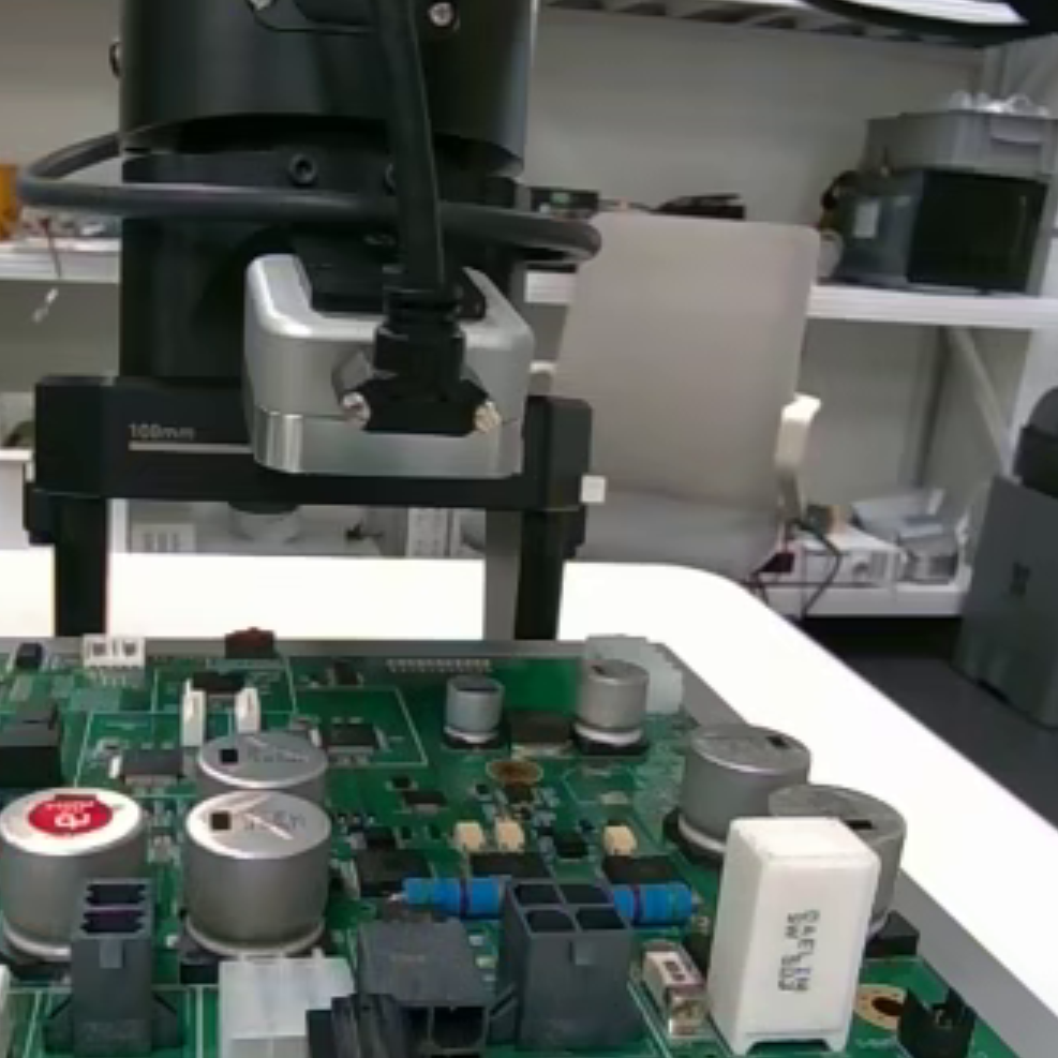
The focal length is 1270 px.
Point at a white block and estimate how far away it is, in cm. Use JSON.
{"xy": [792, 921], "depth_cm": 14.2}
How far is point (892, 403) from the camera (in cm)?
317.9
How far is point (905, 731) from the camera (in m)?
0.663
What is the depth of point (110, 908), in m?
0.145
